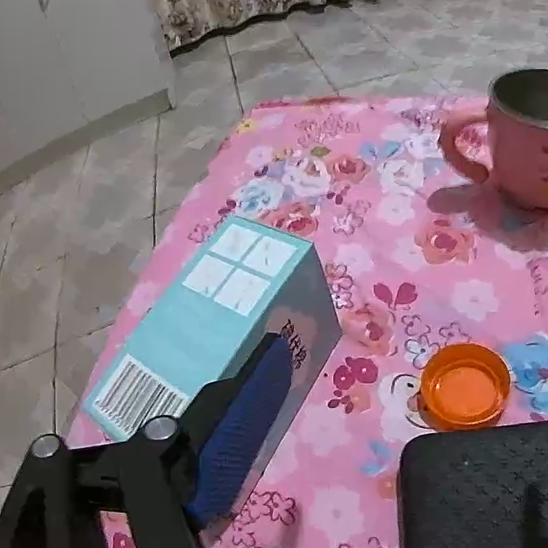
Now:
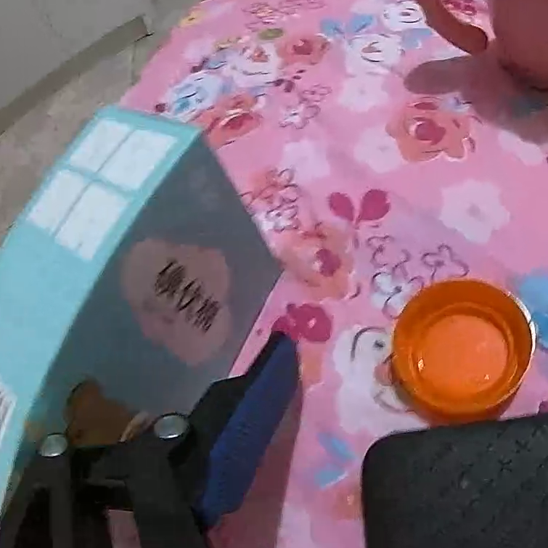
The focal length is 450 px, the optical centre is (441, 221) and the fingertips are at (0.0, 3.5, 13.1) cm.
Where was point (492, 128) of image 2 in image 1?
[490, 240]
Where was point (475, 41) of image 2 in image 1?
[479, 174]
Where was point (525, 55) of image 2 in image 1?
[514, 187]
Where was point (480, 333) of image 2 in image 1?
[477, 378]
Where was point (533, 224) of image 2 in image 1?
[515, 309]
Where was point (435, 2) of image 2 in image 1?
[451, 146]
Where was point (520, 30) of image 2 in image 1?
[511, 170]
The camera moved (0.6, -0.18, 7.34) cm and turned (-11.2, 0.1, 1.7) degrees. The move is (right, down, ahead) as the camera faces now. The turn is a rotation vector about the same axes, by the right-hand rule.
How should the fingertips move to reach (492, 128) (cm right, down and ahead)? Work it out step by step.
Same point in image 1: (490, 240)
Lens distortion: too large to triangulate
Depth by eye: about 17.9 cm
Right of the camera = (x - centre x) * depth / focal length = (492 - 441) * 17.9 / 450 = 2.0 cm
Down from the camera = (y - centre y) * depth / focal length = (128 - 221) * 17.9 / 450 = -3.7 cm
Offset = (right, down, depth) - fingertips = (2.0, -3.7, 17.9) - (0.0, 3.5, 13.1) = (2.0, -7.2, 4.8) cm
Would the fingertips close on that exact spot? no
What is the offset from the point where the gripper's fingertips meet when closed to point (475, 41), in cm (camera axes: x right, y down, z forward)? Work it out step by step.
Same point in image 1: (479, 174)
Lens distortion: too large to triangulate
Depth by eye: about 18.9 cm
Right of the camera: about 1.5 cm
Down from the camera: about -8.0 cm
Offset = (right, down, depth) - fingertips = (1.5, -8.0, 18.9) - (0.0, 3.5, 13.1) = (1.5, -11.5, 5.8) cm
Would the fingertips close on that exact spot? no
